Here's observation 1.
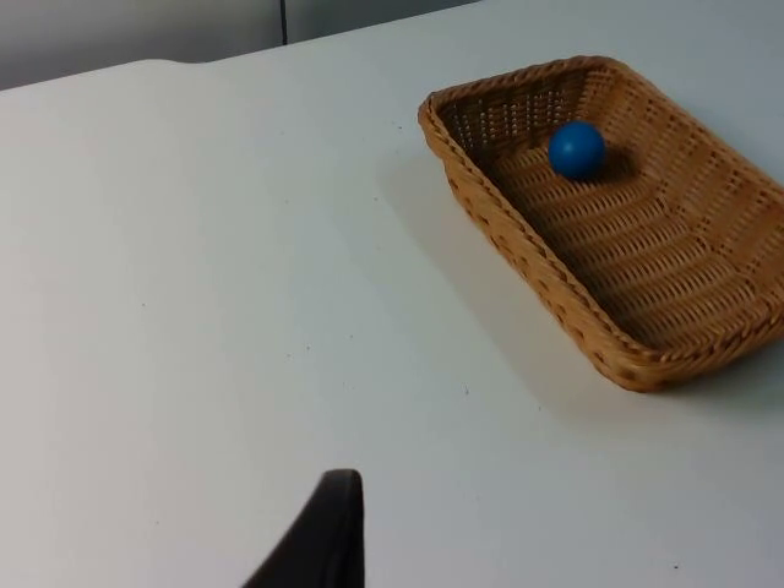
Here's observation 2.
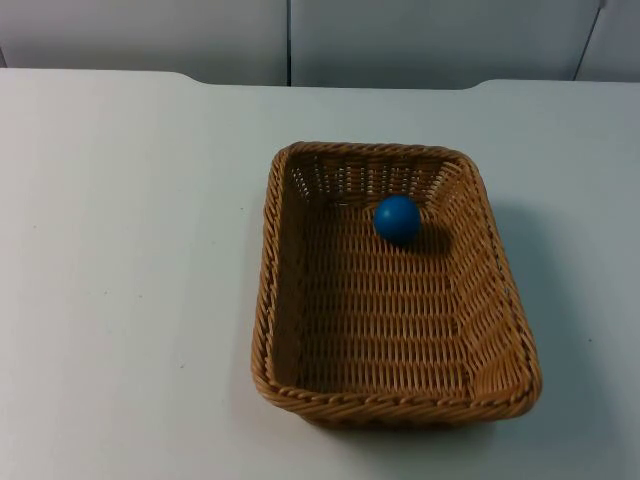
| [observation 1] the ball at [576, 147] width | 0.047 metres |
